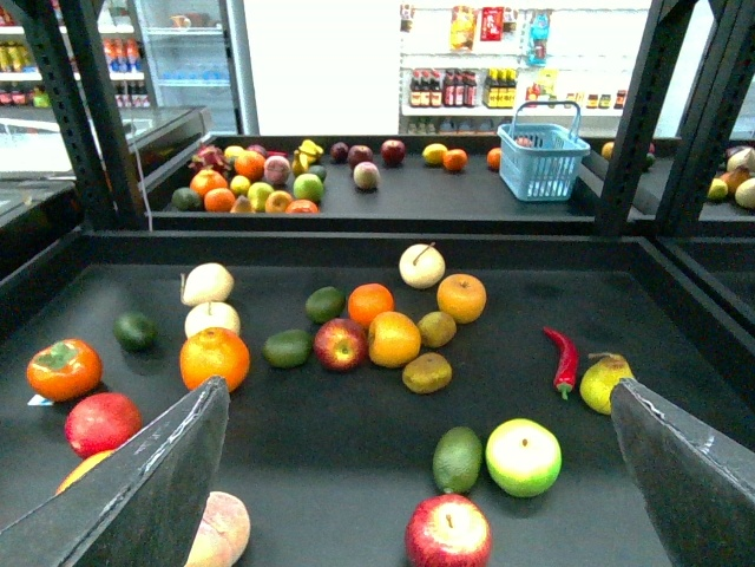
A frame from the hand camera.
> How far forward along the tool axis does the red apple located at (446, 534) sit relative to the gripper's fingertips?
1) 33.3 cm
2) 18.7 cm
2) 18.7 cm
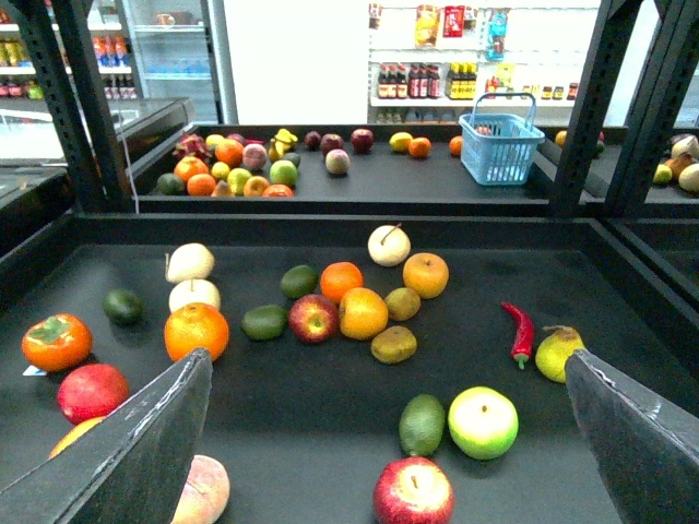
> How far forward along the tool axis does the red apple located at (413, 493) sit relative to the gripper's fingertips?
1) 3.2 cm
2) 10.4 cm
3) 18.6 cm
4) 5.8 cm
3) 18.6 cm
